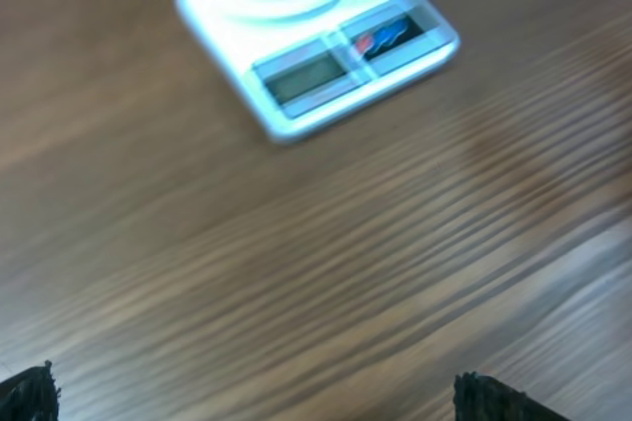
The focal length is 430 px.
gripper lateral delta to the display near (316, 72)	0.034 metres to the right
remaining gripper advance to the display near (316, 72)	0.249 metres
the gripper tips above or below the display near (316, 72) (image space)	Below
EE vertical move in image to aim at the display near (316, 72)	Up
